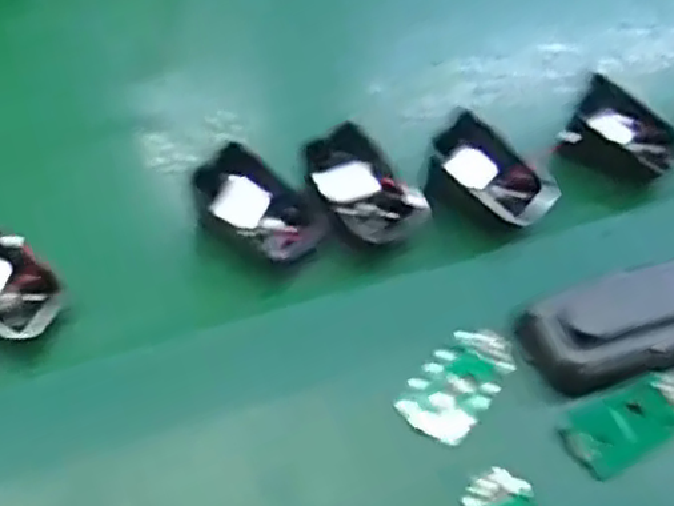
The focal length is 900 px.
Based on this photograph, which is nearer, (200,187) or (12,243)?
(12,243)

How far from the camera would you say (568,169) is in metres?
0.547

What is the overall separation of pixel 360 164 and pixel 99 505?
287mm

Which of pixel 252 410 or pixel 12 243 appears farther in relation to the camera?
pixel 252 410

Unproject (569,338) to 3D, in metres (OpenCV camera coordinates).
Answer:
(0.110, 0.041, 0.439)

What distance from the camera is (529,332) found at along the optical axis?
450 millimetres

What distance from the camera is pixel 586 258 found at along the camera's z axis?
1.770ft

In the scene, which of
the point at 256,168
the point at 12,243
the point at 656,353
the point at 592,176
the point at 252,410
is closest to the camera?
the point at 12,243

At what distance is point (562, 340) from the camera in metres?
0.438

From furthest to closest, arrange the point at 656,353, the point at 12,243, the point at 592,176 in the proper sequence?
the point at 592,176 > the point at 656,353 > the point at 12,243

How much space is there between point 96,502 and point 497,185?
0.328 meters

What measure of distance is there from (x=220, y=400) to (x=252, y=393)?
0.023 m

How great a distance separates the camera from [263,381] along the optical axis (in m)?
0.597

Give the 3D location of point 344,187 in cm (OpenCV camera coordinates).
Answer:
(0.4, -3.6, 48.9)

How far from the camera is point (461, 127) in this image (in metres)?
0.527

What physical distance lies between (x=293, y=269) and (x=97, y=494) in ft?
0.728

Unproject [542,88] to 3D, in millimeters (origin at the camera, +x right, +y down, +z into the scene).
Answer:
(127, -102, 575)

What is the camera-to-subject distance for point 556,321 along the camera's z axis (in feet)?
1.444

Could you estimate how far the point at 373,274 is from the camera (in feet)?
1.672

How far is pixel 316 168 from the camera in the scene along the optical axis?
1.601 ft

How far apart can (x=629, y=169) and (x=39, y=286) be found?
1.102 feet

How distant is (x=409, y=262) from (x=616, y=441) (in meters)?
0.149

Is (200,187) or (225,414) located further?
(225,414)
